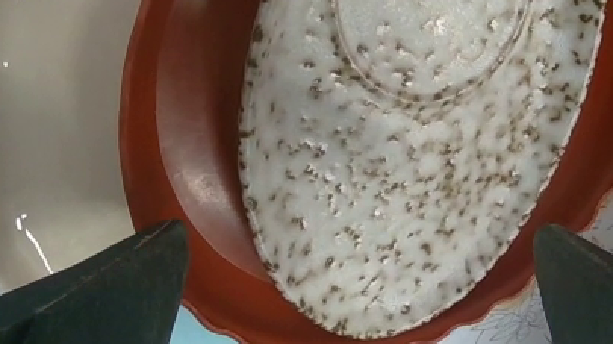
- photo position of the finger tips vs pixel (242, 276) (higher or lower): higher
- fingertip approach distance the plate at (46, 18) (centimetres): 2.6
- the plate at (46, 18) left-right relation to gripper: left
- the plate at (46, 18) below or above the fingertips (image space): above
